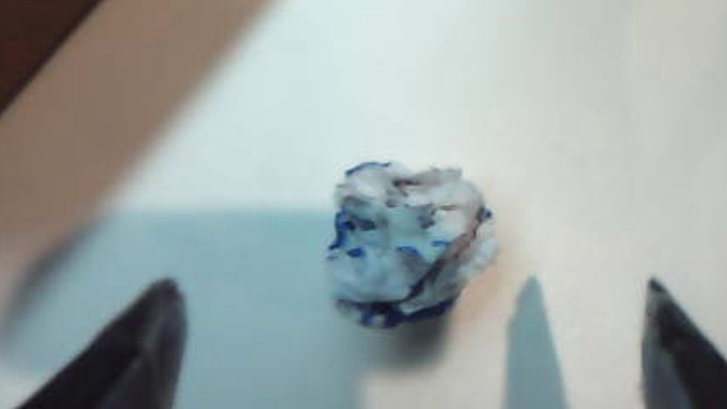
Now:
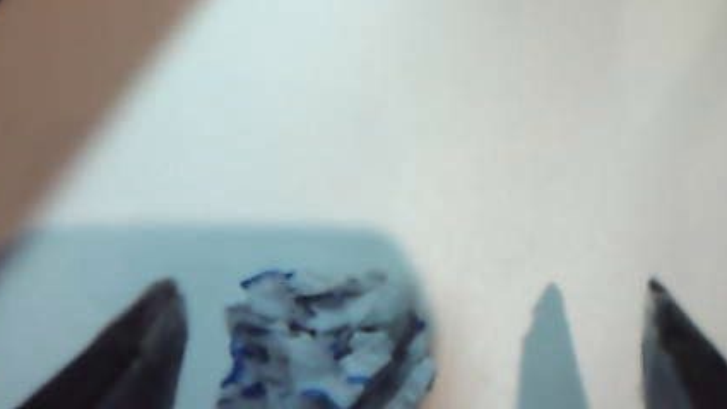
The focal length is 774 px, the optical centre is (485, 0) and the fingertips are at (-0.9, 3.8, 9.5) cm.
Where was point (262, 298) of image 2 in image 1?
[363, 183]
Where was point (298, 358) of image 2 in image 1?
[396, 221]
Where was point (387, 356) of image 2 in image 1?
[462, 228]
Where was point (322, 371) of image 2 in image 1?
[413, 234]
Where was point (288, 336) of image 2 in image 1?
[386, 207]
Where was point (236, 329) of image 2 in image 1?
[345, 201]
